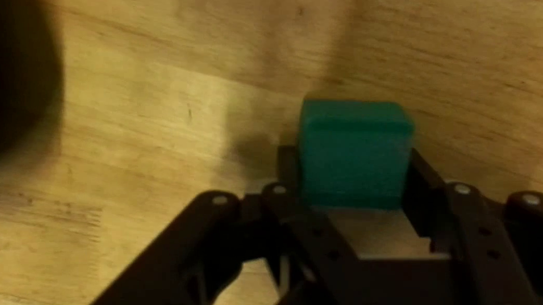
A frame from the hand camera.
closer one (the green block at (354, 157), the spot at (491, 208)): The spot at (491, 208).
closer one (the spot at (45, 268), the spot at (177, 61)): The spot at (177, 61).
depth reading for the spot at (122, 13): 16cm.
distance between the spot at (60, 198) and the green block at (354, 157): 15cm.
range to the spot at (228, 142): 18cm.
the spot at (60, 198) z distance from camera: 20cm.
